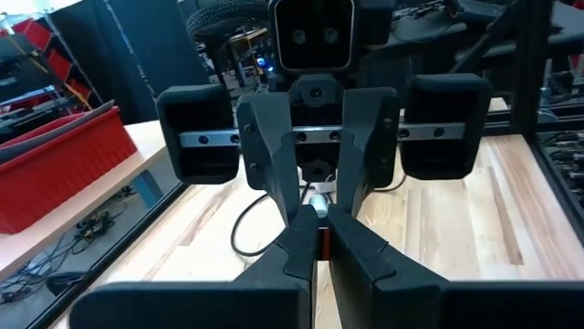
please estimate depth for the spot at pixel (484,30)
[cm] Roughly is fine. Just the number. 80
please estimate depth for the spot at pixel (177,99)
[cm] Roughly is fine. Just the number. 17
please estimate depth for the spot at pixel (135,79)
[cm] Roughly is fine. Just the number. 342
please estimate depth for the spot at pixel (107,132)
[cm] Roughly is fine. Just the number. 118
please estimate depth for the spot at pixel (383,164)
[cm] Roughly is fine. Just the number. 17
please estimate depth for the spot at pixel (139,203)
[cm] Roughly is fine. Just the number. 266
